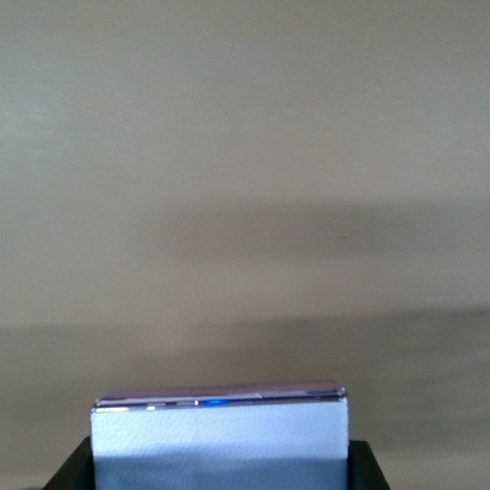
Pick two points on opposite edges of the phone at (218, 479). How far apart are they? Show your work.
Actual size ≈ 7.4 cm
Endpoints: (95, 484), (345, 475)
Size in the image = √((345 − 95)² + (484 − 475)²) = 250 px
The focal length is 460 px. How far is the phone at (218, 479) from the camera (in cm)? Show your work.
Depth = focal length × actual size ÷ size in the image = 460 × 7.4 ÷ 250 = 13.6 cm
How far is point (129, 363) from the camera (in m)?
0.268
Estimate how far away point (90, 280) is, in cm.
25.4
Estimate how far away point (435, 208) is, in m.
0.266
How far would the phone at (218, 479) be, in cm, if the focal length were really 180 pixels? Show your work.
Depth = focal length × actual size ÷ size in the image = 180 × 7.4 ÷ 250 = 5.3 cm
